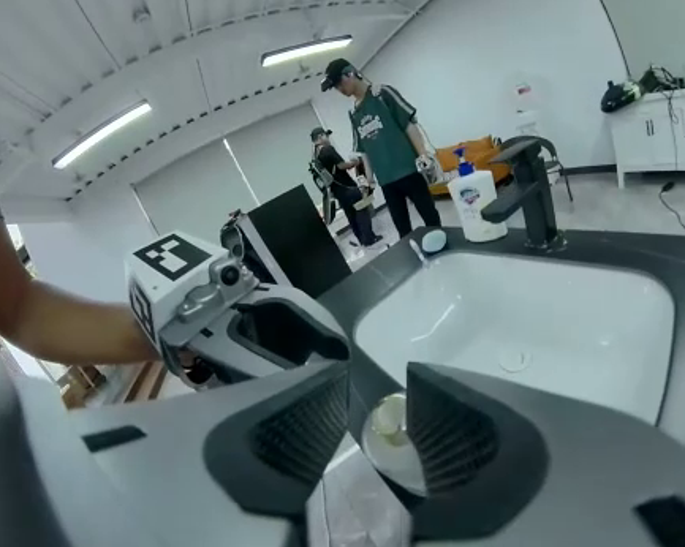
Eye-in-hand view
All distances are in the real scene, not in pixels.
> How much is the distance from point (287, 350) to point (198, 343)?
Approx. 9 centimetres
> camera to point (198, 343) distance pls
Approx. 16 centimetres
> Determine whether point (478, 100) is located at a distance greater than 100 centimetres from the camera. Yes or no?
Yes
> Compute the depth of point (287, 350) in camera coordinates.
Approx. 23 centimetres
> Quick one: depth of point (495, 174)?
Approx. 232 centimetres
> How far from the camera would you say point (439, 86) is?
Approx. 247 centimetres
